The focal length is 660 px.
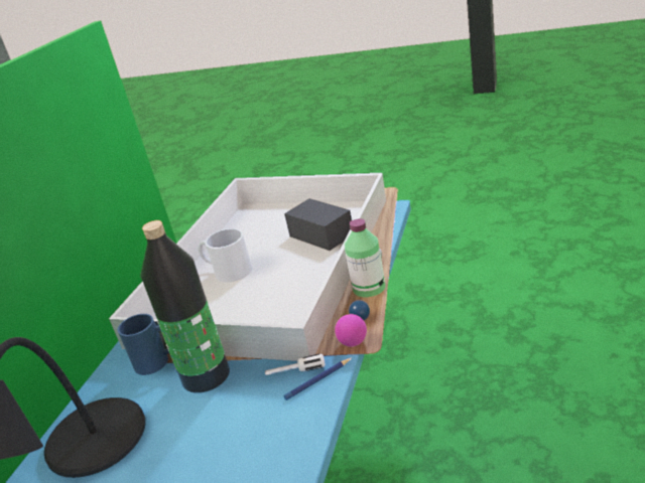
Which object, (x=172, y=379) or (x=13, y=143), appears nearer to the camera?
(x=172, y=379)

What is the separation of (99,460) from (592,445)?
1297 mm

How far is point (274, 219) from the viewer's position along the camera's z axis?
65.11 inches

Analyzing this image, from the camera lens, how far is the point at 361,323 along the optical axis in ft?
3.785

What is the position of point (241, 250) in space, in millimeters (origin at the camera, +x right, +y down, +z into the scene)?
(-174, 18, 1416)

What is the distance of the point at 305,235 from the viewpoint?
1.509 metres

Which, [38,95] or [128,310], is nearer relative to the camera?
[128,310]

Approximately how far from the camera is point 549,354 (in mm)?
2067

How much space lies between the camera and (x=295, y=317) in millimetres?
1278

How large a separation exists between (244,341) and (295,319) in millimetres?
129

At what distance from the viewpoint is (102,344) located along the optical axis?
157.9cm

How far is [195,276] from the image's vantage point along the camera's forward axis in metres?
1.064

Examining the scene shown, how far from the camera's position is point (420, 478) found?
1754 millimetres

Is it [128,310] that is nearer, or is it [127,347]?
[127,347]

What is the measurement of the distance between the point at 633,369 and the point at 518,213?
1027 mm

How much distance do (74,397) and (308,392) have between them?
372 mm

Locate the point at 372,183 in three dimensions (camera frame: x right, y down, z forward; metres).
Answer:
(0.122, -0.142, 1.619)
